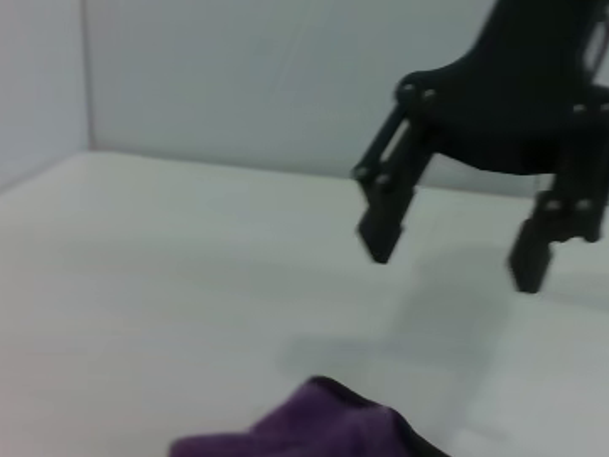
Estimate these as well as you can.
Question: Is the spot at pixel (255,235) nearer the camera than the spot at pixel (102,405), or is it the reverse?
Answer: spot at pixel (102,405)

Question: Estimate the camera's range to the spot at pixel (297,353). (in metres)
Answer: 0.577

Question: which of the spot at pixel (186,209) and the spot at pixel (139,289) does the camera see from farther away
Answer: spot at pixel (186,209)

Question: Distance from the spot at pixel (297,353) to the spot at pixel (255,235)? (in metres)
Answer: 0.181

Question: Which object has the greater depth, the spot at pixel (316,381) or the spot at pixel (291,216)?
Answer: spot at pixel (291,216)

